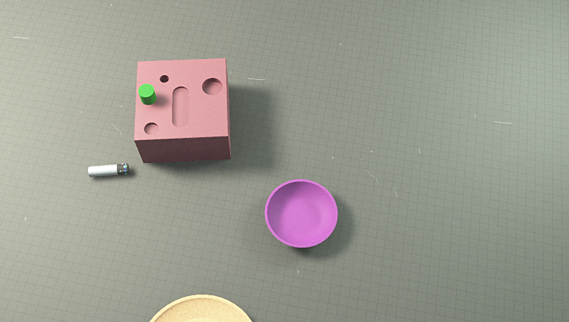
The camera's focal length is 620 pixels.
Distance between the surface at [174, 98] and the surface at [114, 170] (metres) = 0.12 metres
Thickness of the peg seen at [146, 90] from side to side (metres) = 0.02 metres
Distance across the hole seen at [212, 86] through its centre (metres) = 0.03 metres
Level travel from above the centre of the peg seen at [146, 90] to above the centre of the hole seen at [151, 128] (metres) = 0.04 metres
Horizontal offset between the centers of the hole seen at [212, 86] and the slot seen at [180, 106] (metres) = 0.05 metres
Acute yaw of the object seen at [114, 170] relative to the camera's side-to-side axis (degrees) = 6 deg
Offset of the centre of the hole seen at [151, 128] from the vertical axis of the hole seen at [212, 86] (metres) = 0.10 metres
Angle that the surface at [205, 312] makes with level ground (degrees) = 19 deg
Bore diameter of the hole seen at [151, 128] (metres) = 0.02 metres
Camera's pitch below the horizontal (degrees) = 64 deg
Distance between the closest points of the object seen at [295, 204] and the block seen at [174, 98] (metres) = 0.08 metres
